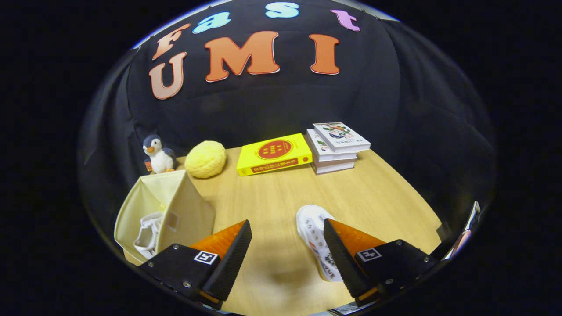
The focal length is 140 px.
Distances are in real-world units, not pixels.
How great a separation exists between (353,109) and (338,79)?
215mm

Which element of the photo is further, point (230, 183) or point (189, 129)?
point (189, 129)

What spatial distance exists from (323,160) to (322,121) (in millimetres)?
366

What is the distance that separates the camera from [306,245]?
265 mm

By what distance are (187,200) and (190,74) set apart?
697mm

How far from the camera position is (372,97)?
63.6 cm

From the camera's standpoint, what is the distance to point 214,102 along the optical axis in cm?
59.6

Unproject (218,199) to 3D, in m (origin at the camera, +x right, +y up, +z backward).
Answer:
(-0.203, -0.126, -0.392)

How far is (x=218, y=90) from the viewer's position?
55.6cm

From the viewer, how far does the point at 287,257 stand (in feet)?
0.79

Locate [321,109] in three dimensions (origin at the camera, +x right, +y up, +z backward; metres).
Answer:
(0.189, 0.324, -0.686)

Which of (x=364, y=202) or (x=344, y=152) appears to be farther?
(x=344, y=152)

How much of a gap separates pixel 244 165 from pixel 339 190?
32.0 cm

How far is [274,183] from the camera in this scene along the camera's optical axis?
1.486 feet

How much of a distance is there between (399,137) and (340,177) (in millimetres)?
779

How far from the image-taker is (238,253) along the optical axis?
9.0 centimetres

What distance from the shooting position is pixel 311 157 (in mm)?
474

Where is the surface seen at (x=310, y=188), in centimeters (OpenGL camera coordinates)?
(7.6, -8.4, -42.3)

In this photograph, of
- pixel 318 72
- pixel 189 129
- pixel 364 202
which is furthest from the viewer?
pixel 189 129

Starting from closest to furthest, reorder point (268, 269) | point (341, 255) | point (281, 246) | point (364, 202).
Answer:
point (341, 255) → point (268, 269) → point (281, 246) → point (364, 202)

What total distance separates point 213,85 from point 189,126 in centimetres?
30.0

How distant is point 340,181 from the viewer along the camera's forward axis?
1.425ft

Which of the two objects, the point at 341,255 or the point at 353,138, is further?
the point at 353,138
